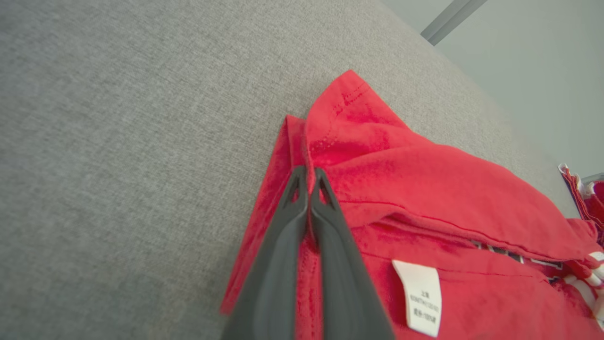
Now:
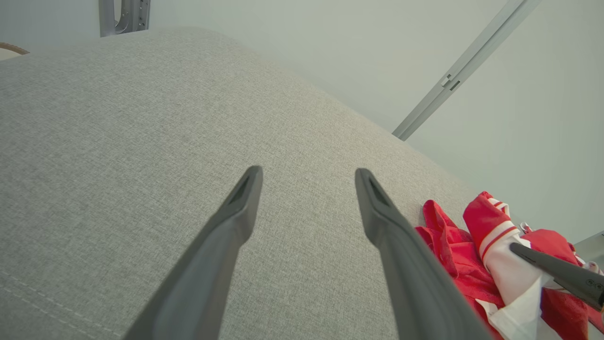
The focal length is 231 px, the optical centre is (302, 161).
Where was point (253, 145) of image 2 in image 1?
[177, 38]
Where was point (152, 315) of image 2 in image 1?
on the gripper
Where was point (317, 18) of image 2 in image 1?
out of view
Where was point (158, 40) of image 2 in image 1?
out of view
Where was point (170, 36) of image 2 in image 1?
out of view
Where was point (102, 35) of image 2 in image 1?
out of view
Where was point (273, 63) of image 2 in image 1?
out of view
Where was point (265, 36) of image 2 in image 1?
out of view
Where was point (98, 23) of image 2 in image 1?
out of view
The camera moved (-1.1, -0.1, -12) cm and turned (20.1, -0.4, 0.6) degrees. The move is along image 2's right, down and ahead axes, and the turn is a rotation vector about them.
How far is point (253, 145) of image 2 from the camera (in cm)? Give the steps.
In image 1: (177, 38)
Lens distortion: small
Without the rotation = (177, 38) rotated by (-20.1, 0.4, -0.6) degrees = (192, 130)
Shift in x = 192 - 253 = -61 px
Pixels from centre = 192 - 302 = -110 px
Depth = (focal length · move right - pixels from centre · move ahead) / shift = (231 · (-1.1) - (-110) · (-12)) / (-61) = (-254.1 - 1320) / (-61) = -1574.1 / (-61) = 25.8 cm
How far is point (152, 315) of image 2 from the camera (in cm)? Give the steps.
In image 1: it moves with the camera, so can't triangulate
Estimated depth ≈ 4.9 cm
